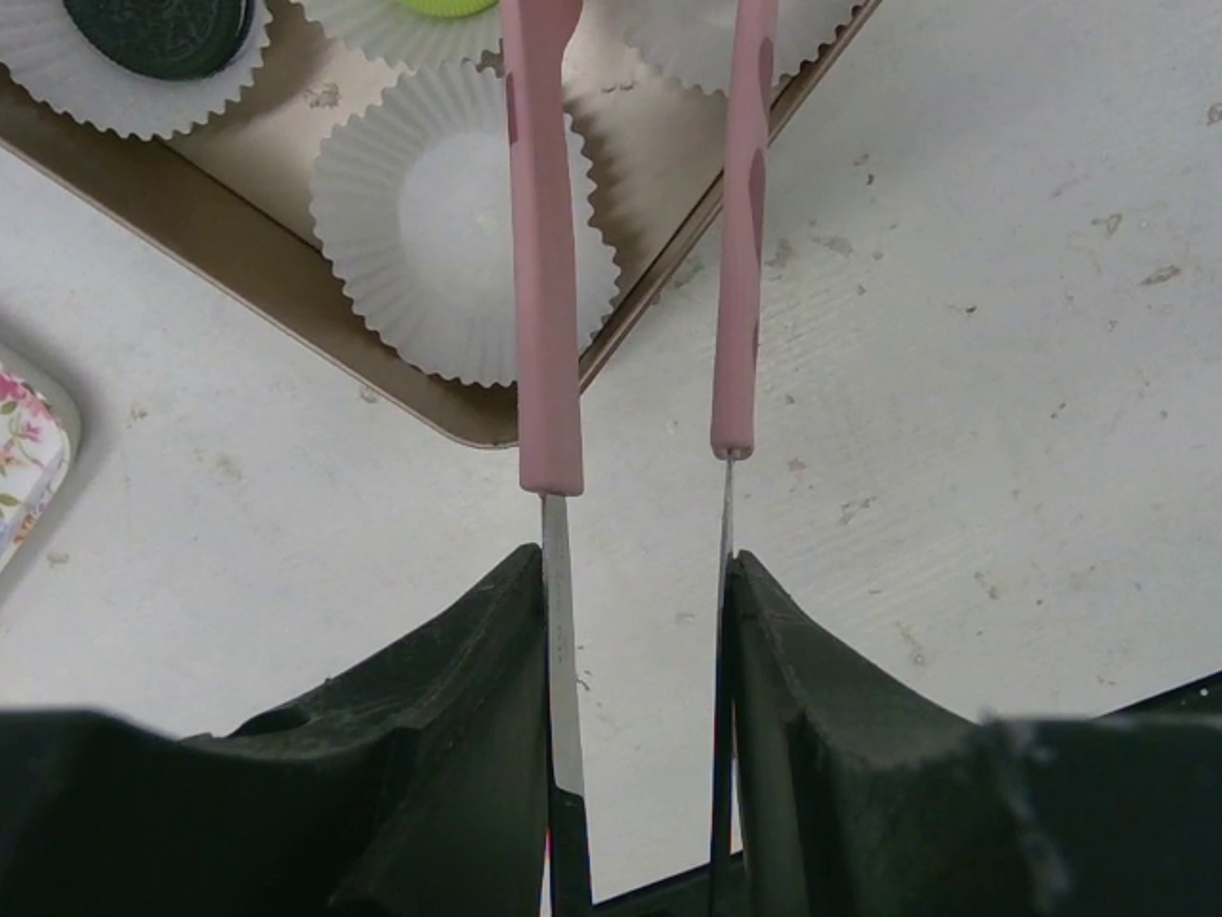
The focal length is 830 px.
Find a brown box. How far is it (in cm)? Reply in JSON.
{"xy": [203, 191], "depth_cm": 22.3}
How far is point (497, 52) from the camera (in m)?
0.202
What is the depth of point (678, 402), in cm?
26.3
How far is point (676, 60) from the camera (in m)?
0.200
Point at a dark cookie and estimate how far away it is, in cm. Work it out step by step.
Position in the image: (174, 39)
Opposite edges: (88, 41), (243, 41)
Span in pixels = 243 - 88 = 155 px
Actual span ~ 3.9 cm
Distance = focal length * actual span / span in pixels = 830 * 3.9 / 155 = 20.9 cm
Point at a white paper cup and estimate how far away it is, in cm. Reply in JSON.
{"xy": [411, 170], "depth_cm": 23.1}
